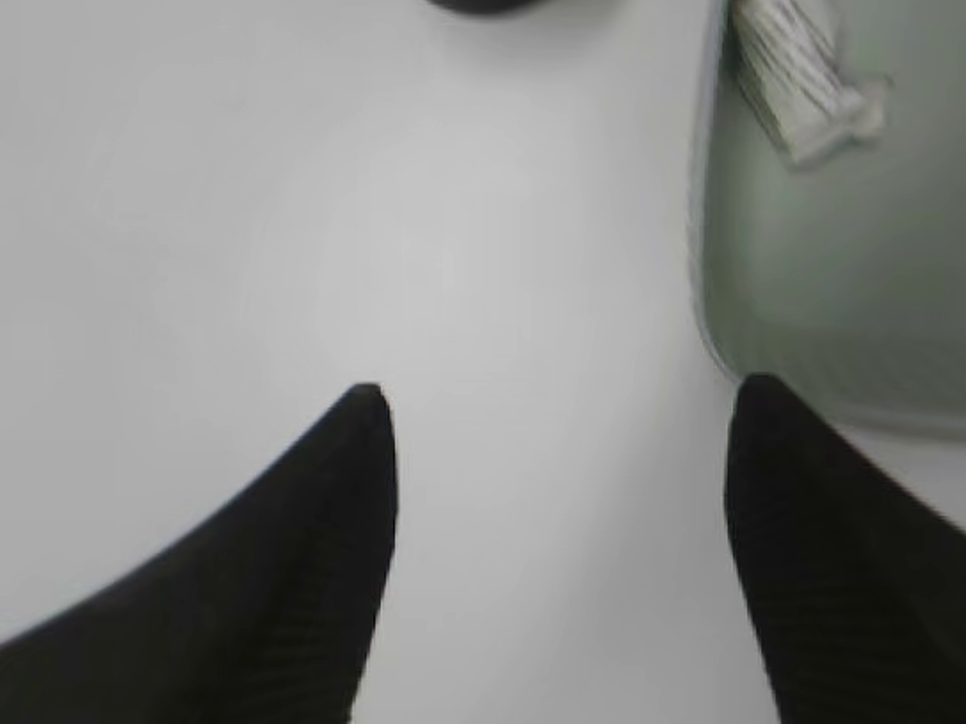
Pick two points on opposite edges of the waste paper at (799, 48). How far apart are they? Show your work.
Actual size ≈ 3.8 cm
Edges: (742, 91), (836, 22)
Size in pixels = √((836 - 742)² + (91 - 22)²) = 117 px
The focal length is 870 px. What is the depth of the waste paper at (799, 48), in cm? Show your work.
Depth = focal length × actual size / size in pixels = 870 × 3.8 / 117 = 28.3 cm
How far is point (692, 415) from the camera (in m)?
0.323
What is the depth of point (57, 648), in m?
0.064
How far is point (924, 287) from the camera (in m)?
0.316
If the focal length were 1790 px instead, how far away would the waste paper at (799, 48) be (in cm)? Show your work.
Depth = focal length × actual size / size in pixels = 1790 × 3.8 / 117 = 58.1 cm
